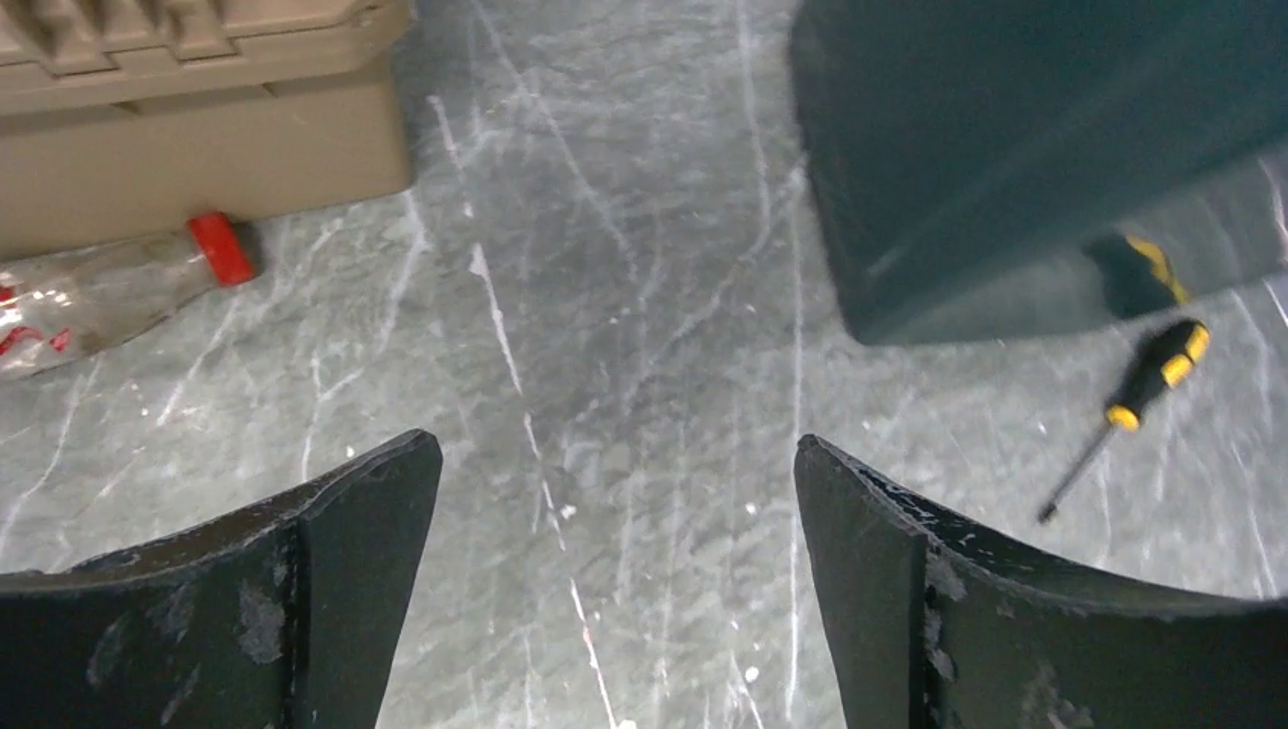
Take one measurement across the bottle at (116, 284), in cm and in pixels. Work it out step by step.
Physical size ≈ 5.1 cm
Endpoints: (106, 244), (130, 337)
Apparent size = √((130 - 106)² + (337 - 244)²) = 96 px
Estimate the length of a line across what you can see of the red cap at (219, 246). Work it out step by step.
Physical size ≈ 3.9 cm
Endpoints: (204, 216), (239, 283)
Apparent size = √((239 - 204)² + (283 - 216)²) = 76 px
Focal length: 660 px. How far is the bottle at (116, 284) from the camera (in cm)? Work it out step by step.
Depth = focal length × physical size / apparent size = 660 × 5.1 / 96 = 35.1 cm
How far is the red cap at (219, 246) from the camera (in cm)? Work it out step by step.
Depth = focal length × physical size / apparent size = 660 × 3.9 / 76 = 33.9 cm
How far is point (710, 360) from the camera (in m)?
0.424
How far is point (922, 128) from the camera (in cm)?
32.9
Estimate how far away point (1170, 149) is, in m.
0.209
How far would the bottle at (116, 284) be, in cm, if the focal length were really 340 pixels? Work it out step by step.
Depth = focal length × physical size / apparent size = 340 × 5.1 / 96 = 18.1 cm
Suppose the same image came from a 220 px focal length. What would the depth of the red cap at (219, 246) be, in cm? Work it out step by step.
Depth = focal length × physical size / apparent size = 220 × 3.9 / 76 = 11.3 cm
